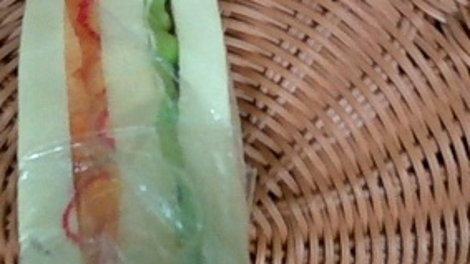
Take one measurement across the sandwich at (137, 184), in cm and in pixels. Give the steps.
Real span ~ 4.5 cm
Endpoints: (19, 189), (244, 181)
Apparent span = sqrt((244 - 19)**2 + (189 - 181)**2) = 225 px
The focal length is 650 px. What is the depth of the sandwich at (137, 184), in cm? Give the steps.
Distance from the camera = focal length * real span / apparent span = 650 * 4.5 / 225 = 13.0 cm
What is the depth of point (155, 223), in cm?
12.6
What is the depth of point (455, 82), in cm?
19.6
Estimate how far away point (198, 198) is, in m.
0.131
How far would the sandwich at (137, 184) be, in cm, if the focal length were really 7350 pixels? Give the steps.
Distance from the camera = focal length * real span / apparent span = 7350 * 4.5 / 225 = 147.0 cm
